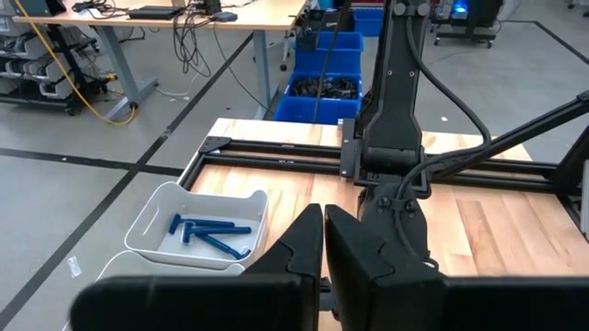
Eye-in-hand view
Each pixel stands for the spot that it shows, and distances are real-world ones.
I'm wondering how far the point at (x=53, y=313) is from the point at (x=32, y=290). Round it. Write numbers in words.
Nineteen centimetres
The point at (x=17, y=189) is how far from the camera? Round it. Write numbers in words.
One hundred seventy-nine centimetres
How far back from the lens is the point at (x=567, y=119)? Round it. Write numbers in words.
Forty-seven centimetres
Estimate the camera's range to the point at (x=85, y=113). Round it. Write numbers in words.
Two hundred forty-four centimetres
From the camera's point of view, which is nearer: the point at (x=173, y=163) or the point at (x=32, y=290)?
The point at (x=32, y=290)
